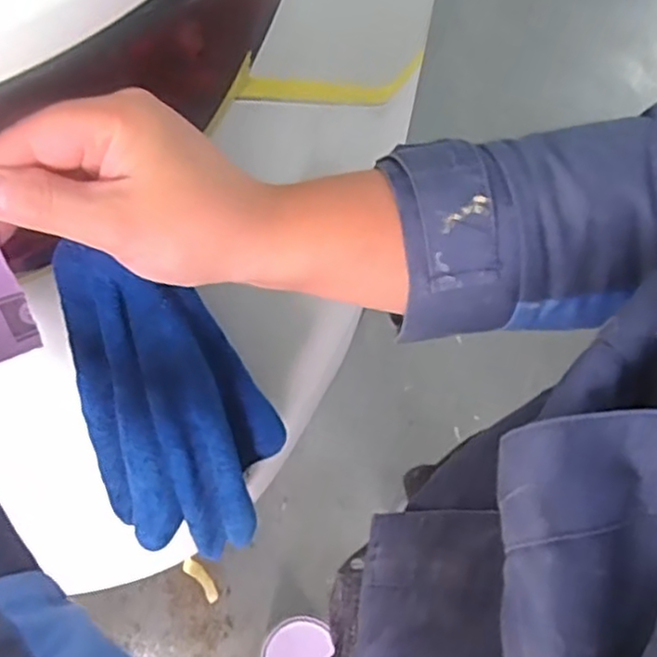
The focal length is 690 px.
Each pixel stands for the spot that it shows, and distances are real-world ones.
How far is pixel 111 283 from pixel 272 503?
0.989 metres

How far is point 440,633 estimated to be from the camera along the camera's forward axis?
329 millimetres

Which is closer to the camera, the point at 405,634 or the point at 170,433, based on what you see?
the point at 405,634

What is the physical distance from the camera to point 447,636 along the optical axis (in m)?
0.325

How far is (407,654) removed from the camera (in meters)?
0.341

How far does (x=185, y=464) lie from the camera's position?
460mm

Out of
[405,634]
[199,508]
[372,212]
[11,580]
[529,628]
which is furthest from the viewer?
[199,508]

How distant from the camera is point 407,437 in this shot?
4.330 feet

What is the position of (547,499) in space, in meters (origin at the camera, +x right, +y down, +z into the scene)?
(0.069, 0.054, 0.225)

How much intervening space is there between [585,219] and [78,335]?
0.820ft

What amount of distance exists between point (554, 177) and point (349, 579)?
331 mm

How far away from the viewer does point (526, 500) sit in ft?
0.747

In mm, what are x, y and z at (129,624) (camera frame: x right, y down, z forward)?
(-334, 491, 1173)

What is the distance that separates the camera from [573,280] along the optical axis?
31.4 cm

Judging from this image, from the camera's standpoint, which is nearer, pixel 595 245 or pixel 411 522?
pixel 595 245

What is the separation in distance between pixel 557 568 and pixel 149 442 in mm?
274

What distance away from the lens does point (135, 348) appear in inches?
13.59

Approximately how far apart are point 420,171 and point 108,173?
0.131m

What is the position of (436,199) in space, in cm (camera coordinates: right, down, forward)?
(4.6, -5.6, 29.6)

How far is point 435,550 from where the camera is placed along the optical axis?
348mm

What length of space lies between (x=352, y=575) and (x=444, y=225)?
12.10 inches

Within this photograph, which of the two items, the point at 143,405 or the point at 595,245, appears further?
the point at 143,405

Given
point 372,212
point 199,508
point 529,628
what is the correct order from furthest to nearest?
point 199,508, point 372,212, point 529,628
